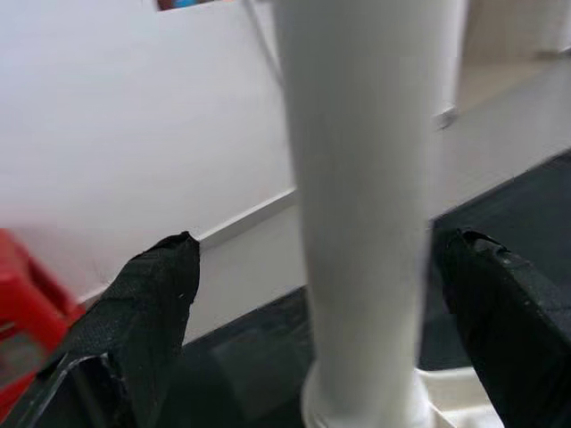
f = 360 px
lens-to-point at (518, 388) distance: 6.8 cm.
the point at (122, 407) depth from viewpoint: 6.0 cm.
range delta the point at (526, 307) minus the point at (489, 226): -21.6 cm.
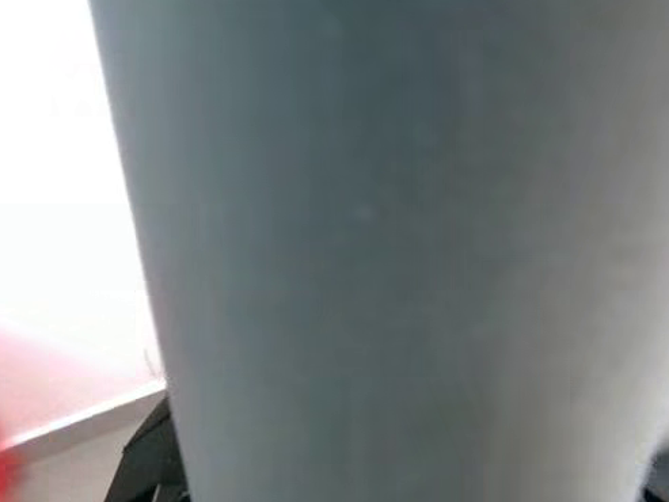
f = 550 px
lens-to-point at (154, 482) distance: 6.5 cm.
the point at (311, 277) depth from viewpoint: 4.7 cm.
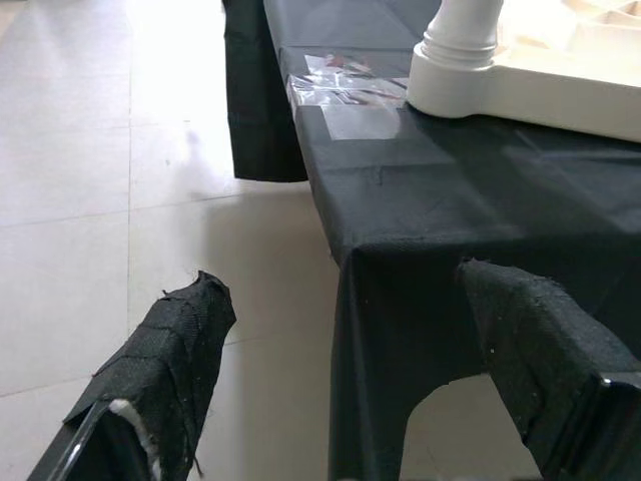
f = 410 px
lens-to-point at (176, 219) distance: 108.9 cm.
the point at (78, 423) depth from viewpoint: 5.8 cm.
